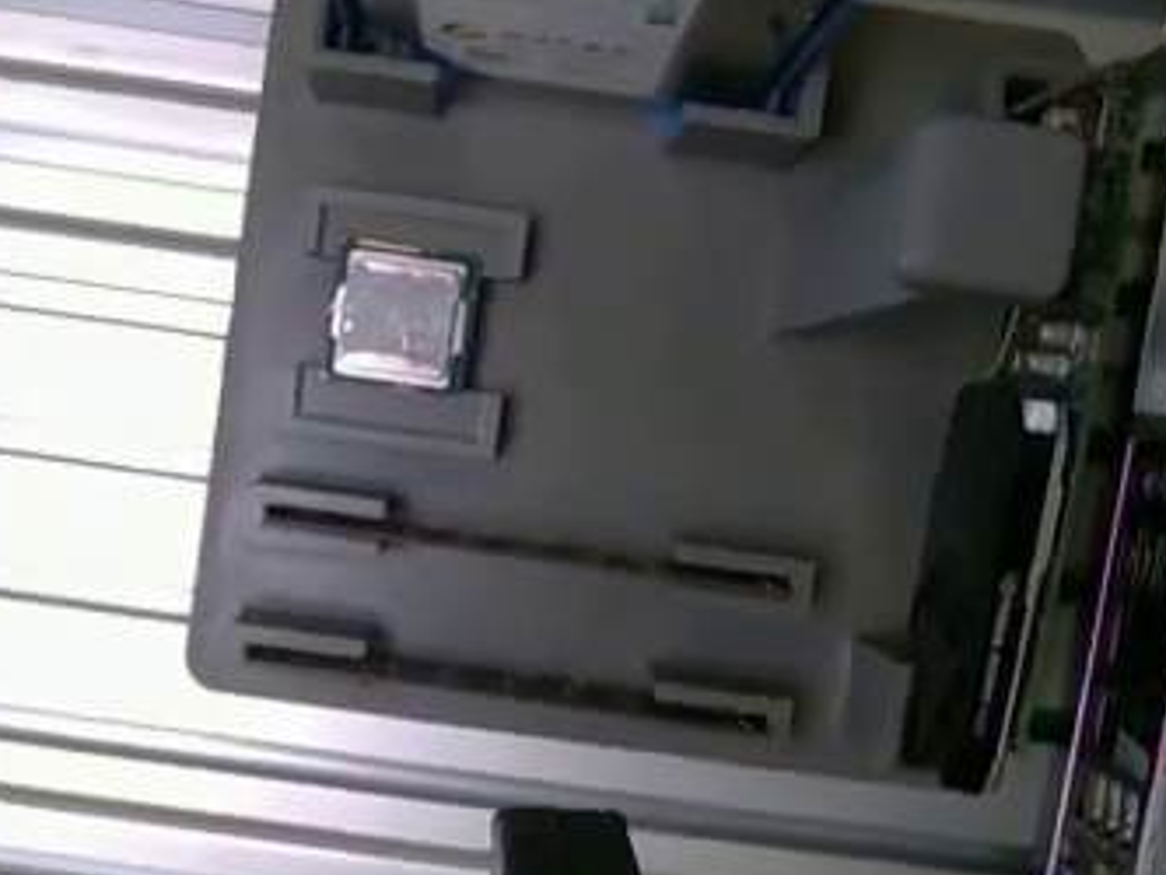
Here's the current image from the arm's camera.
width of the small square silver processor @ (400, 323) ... 3.6 cm.
